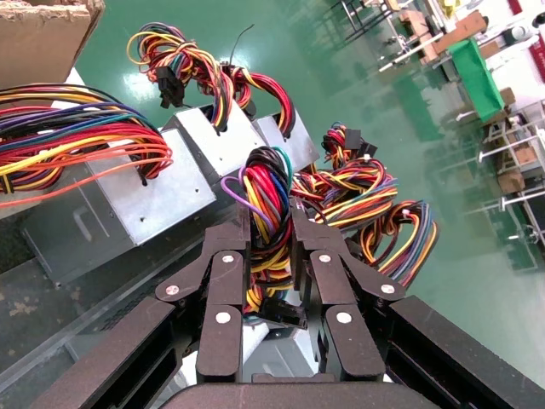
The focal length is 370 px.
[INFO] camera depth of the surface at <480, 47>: 575 centimetres
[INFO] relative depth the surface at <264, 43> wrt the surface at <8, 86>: 244 centimetres
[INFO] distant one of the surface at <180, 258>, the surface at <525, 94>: the surface at <525, 94>
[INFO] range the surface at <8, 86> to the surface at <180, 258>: 24 centimetres
